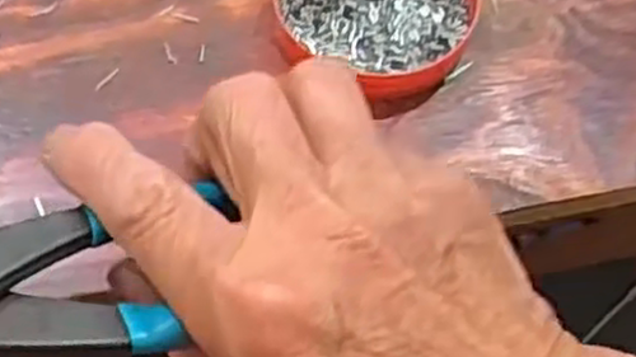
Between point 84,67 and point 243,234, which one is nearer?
point 243,234

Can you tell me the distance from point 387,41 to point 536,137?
0.069m

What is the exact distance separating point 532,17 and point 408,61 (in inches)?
2.39

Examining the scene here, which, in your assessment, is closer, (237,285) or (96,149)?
(237,285)

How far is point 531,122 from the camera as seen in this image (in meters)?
0.378

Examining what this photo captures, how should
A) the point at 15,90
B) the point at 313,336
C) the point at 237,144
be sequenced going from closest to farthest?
the point at 313,336
the point at 237,144
the point at 15,90

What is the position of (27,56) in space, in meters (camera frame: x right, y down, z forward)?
(-0.117, -0.050, 0.374)

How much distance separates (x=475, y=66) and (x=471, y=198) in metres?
0.174

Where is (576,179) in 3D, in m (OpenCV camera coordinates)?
(0.097, 0.001, 0.368)

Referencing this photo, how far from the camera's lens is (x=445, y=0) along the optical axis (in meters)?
0.395

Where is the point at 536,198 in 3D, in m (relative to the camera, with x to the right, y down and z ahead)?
(0.081, 0.008, 0.361)

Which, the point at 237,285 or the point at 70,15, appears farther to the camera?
the point at 70,15

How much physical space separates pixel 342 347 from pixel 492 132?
0.198 meters

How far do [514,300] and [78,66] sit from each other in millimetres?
223

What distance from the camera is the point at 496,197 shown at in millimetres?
359

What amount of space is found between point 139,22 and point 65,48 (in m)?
0.032

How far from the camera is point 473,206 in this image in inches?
8.68

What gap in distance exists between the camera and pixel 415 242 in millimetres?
209

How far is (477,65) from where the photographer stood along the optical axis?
1.268ft

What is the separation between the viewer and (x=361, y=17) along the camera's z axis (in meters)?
0.389

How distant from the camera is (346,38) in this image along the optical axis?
382 mm

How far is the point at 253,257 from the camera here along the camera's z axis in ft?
0.639

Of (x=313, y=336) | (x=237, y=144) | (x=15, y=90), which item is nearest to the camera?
(x=313, y=336)
